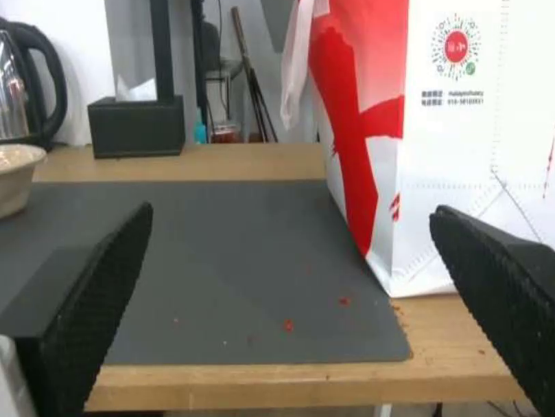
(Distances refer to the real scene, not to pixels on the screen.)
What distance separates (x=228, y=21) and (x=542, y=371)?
2.997 metres

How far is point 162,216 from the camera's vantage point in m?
0.519

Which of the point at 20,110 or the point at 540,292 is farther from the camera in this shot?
the point at 20,110

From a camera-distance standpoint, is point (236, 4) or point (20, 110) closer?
point (20, 110)

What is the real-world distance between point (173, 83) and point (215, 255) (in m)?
0.693

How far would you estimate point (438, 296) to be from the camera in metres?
0.361

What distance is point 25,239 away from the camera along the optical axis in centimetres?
44.1

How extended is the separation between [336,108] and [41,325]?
34.0 centimetres

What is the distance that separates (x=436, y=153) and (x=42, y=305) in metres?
0.328

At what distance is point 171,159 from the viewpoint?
0.785 meters

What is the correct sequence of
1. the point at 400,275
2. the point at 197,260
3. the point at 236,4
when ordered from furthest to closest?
the point at 236,4 > the point at 197,260 > the point at 400,275

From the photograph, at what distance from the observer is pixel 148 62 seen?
1028 millimetres

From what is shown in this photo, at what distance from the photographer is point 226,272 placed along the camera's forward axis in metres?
0.390

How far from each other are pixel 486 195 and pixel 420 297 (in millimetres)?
99

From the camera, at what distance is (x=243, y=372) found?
0.891ft

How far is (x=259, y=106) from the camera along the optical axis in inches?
117.01

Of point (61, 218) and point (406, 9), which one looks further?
point (61, 218)

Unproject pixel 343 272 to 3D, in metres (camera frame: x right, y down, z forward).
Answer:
(0.077, 0.056, 0.396)

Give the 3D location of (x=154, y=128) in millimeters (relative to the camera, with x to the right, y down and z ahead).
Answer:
(-294, -142, 786)

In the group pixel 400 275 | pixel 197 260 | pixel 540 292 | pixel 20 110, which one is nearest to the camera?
pixel 540 292

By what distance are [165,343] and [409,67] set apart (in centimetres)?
29.0

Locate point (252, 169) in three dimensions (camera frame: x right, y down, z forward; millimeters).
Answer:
(-56, -64, 732)

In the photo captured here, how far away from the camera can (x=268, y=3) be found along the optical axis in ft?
6.551
